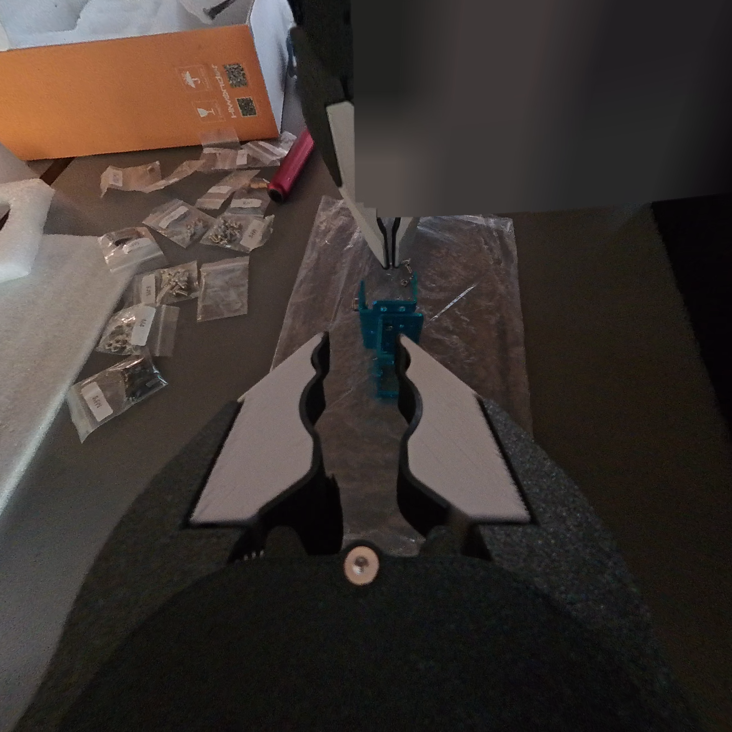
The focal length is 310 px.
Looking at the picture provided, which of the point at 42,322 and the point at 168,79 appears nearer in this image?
the point at 42,322

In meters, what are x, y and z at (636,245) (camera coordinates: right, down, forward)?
(0.219, -0.098, 0.251)

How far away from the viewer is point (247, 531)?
6.1cm

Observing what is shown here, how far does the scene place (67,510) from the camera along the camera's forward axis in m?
0.182

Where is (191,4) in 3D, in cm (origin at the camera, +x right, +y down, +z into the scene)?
(-19.5, -40.3, 34.1)

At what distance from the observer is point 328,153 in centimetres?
18.4

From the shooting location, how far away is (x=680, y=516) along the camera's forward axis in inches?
6.65

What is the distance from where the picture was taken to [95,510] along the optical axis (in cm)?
18.2

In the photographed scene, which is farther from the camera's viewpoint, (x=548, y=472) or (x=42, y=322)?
(x=42, y=322)

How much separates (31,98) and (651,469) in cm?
57.9

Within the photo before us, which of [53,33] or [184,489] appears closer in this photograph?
[184,489]

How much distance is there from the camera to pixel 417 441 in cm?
8.0

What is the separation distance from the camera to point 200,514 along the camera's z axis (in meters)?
0.063

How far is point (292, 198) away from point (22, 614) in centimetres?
33.6

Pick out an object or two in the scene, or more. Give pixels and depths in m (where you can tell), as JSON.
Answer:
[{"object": "dark table", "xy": [595, 356], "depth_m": 0.211}, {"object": "orange box", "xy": [118, 85], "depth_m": 0.282}, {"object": "clear plastic sheet", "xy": [476, 316]}, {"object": "red cylinder", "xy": [291, 165], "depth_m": 0.288}, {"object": "blue bracket", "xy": [386, 320], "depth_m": 0.179}]

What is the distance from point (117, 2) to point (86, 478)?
1.650ft

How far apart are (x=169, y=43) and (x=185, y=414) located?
314 millimetres

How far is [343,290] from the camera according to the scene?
0.244m
